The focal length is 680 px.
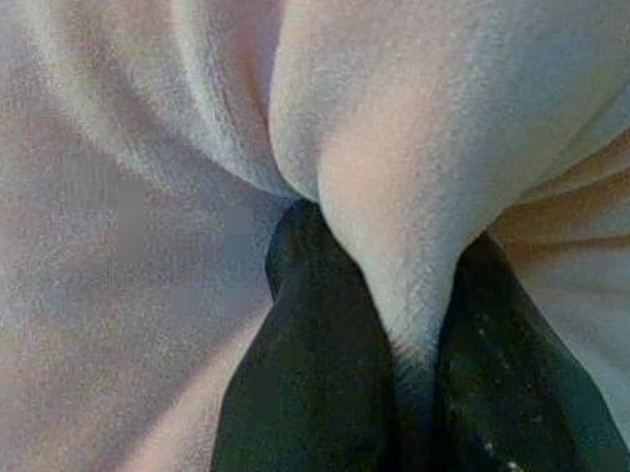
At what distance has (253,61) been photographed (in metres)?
0.073

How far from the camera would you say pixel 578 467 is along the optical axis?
0.057m

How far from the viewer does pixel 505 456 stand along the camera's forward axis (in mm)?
58

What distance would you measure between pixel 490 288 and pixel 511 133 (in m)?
0.015

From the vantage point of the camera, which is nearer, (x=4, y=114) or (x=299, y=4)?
(x=299, y=4)

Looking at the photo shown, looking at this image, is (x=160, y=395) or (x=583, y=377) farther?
(x=160, y=395)

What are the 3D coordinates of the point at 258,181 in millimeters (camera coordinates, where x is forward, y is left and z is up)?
(85, 7, 7)

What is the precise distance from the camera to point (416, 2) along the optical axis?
59mm

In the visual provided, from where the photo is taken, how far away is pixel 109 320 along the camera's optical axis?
10.1 centimetres

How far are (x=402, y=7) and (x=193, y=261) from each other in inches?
2.09

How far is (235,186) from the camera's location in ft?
0.296

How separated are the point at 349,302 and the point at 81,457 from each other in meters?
0.055

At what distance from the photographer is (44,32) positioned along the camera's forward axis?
0.275 ft

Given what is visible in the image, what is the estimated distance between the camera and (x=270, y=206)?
92mm

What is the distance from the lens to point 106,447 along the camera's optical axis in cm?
10.0

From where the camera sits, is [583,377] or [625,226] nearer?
[583,377]

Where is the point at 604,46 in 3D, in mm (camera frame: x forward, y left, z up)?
(59, -26, 17)

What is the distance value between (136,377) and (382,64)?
6.2cm

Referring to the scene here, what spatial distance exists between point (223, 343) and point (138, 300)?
0.014 m

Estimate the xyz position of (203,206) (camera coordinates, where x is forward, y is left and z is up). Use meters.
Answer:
(0.094, 0.015, 0.004)
